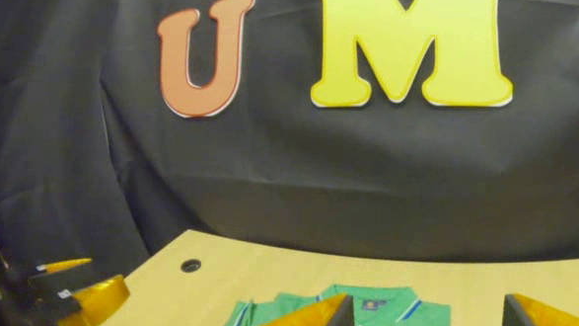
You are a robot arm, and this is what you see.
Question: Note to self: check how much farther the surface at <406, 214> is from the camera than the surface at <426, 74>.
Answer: ~8.9 cm.

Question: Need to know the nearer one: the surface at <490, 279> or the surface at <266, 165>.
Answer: The surface at <490, 279>.

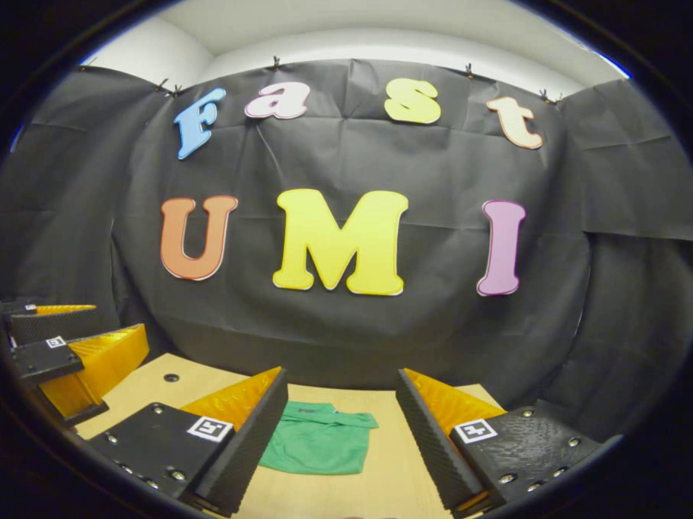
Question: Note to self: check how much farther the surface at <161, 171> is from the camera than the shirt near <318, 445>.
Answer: ~30.8 cm.

